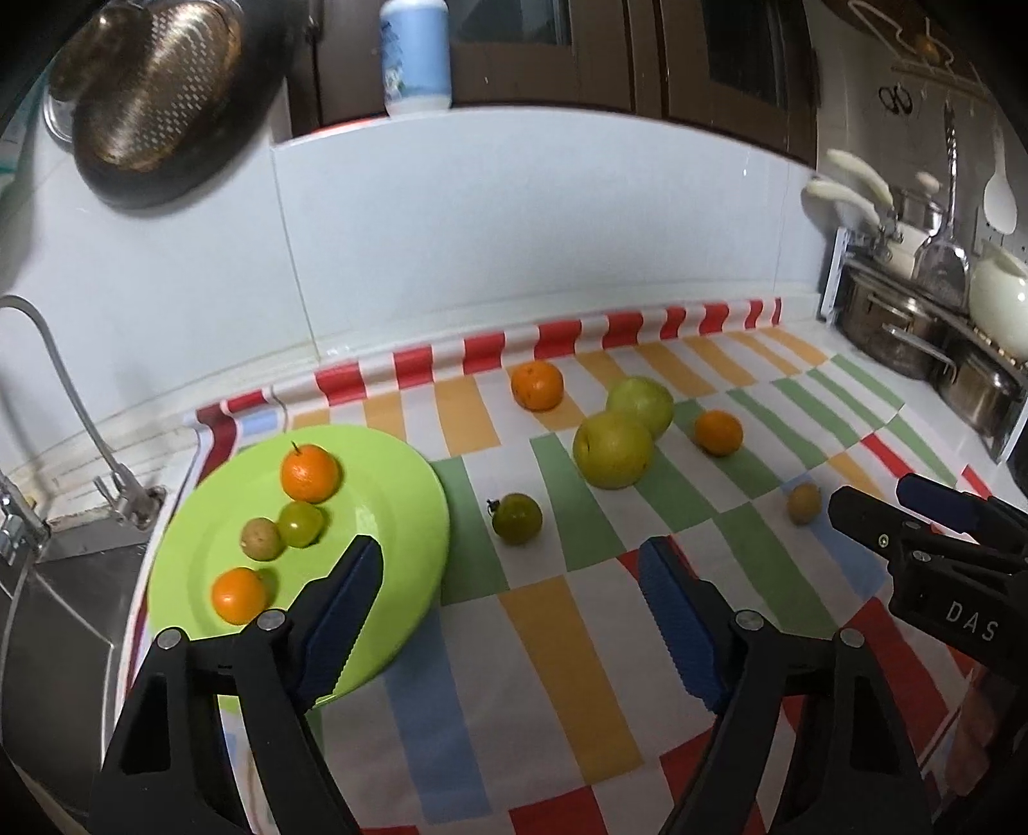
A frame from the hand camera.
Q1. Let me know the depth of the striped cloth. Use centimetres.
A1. 17 cm.

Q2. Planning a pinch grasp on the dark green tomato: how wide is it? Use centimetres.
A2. 3 cm.

